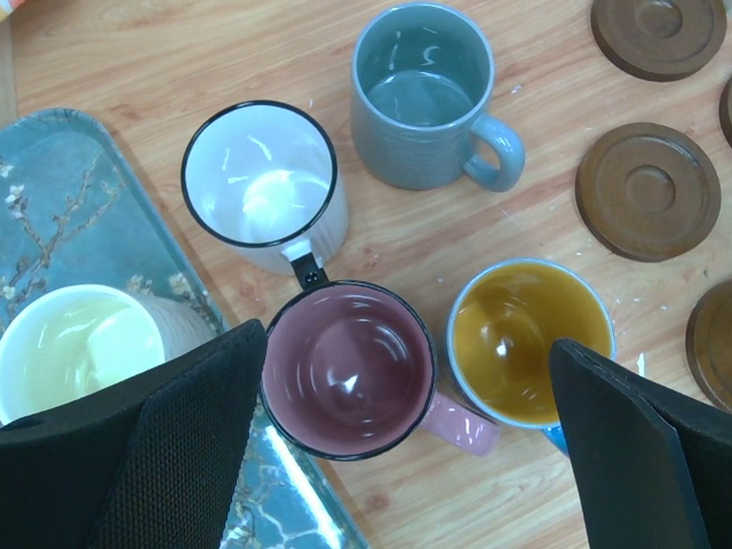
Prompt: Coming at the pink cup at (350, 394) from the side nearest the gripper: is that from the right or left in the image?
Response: right

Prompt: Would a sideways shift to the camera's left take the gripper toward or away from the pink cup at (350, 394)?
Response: toward

